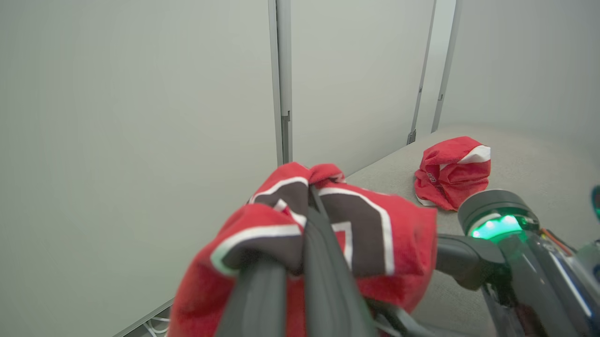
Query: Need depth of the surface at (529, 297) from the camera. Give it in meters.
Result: 0.091 m
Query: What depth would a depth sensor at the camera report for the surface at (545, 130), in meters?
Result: 0.999 m
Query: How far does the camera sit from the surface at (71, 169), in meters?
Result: 0.390 m
